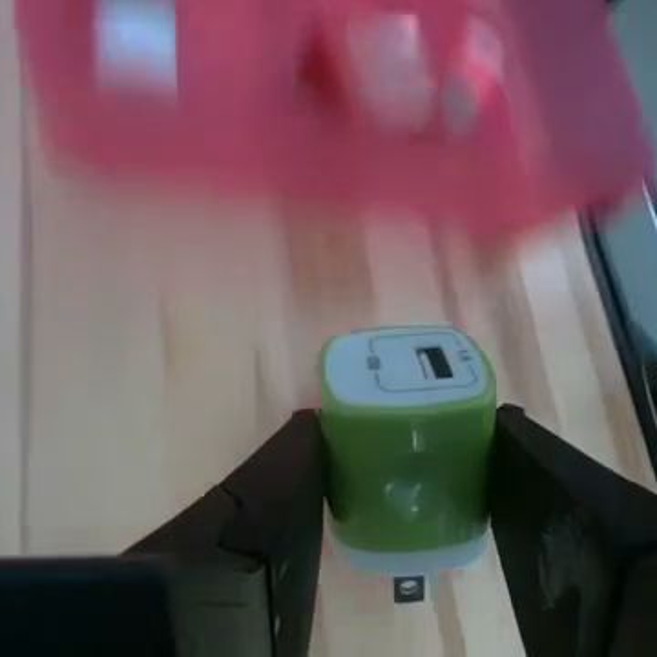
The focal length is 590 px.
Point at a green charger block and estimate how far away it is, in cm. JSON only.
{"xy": [404, 429], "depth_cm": 9.0}
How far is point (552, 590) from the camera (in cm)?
7.6
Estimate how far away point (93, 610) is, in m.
0.035
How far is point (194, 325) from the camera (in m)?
0.216
